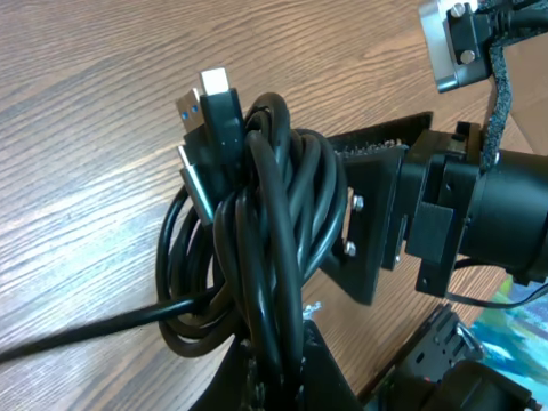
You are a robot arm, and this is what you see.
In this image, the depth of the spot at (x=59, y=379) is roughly 13.1 inches.
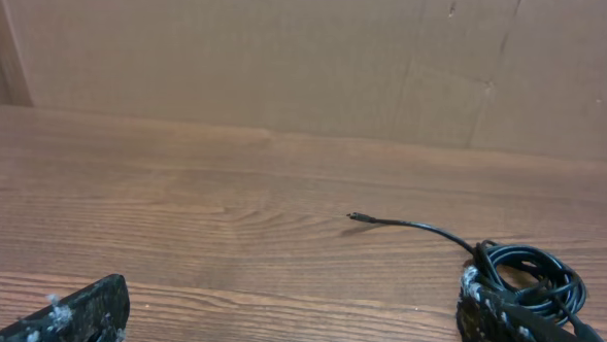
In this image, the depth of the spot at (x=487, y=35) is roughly 21.3 inches.
